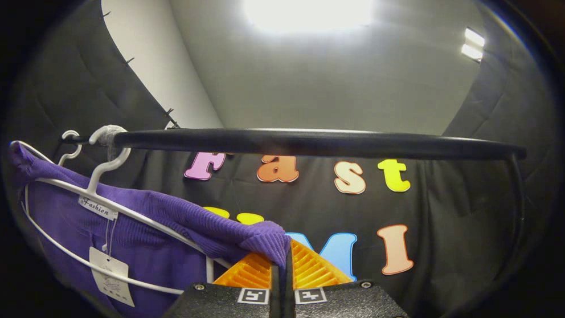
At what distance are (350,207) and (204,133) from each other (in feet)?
2.653

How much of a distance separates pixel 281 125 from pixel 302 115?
1.365 ft

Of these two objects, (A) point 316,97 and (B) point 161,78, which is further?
(A) point 316,97

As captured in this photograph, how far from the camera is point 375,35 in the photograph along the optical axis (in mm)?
1232

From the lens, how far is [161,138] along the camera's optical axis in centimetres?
12.1

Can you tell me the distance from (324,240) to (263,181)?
1.467 ft

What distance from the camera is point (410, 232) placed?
62.2cm

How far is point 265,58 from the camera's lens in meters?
1.757

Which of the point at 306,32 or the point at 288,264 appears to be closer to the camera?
the point at 288,264

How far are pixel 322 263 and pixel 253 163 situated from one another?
941mm

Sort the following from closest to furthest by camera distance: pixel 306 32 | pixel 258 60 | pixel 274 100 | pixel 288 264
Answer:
pixel 288 264 → pixel 306 32 → pixel 258 60 → pixel 274 100

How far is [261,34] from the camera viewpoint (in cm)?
147.0

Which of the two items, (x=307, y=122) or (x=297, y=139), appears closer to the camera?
(x=297, y=139)

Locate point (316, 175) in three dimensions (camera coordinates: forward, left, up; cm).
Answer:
(94.1, -17.7, -10.0)

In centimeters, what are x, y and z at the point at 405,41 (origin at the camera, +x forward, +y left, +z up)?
(115.8, -125.8, 133.4)

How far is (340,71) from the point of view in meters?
1.764

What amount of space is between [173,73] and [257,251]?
7.605 feet

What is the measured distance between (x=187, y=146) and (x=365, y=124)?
271.8 centimetres

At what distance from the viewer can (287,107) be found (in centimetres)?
244.1

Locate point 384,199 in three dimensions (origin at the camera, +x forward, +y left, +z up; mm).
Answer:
(789, -505, -229)

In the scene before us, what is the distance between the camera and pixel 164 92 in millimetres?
1593

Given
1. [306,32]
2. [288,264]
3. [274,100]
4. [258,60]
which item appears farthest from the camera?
[274,100]

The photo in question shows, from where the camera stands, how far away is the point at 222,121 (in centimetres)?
288.5
